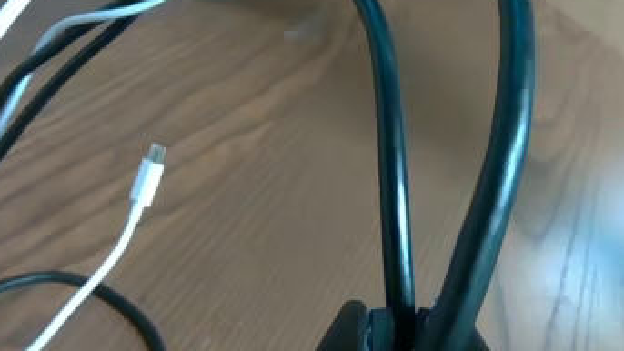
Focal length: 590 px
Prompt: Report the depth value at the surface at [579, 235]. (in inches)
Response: ~19.4 inches

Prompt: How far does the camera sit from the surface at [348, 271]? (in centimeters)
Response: ~36.0 centimeters

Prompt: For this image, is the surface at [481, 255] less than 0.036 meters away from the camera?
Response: no

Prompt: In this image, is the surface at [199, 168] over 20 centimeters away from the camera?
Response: yes

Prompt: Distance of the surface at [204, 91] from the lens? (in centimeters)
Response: ~41.1 centimeters

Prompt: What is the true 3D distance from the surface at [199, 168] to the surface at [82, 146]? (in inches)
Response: ~2.5 inches

